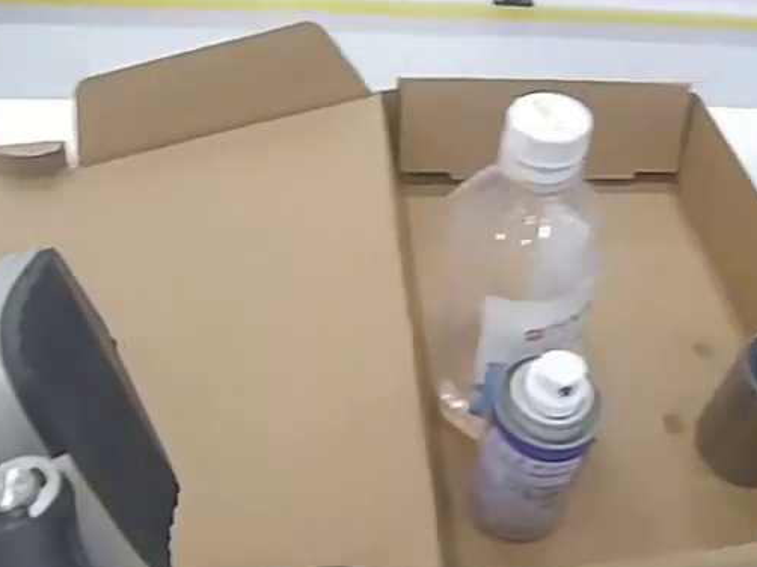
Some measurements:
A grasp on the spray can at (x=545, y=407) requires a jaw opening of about 4.0 centimeters.
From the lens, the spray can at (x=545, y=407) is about 26.8 centimeters away.
